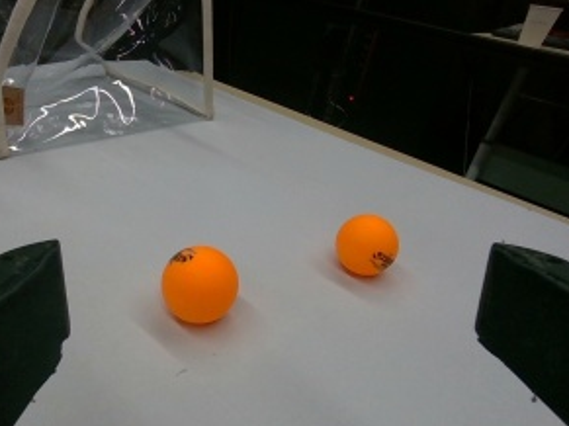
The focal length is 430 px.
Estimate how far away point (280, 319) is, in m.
0.238
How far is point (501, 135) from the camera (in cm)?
150.3
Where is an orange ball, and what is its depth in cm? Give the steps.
Pixel: (200, 278)
Edges: (200, 247), (200, 323)
Span in the image = 323 - 247 = 76 px
Physical span ~ 3.8 cm
Distance from the camera = focal length * physical span / span in the image = 430 * 3.8 / 76 = 21.5 cm
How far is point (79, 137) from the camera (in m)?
0.408
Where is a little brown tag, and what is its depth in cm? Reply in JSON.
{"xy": [12, 92], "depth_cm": 34.7}
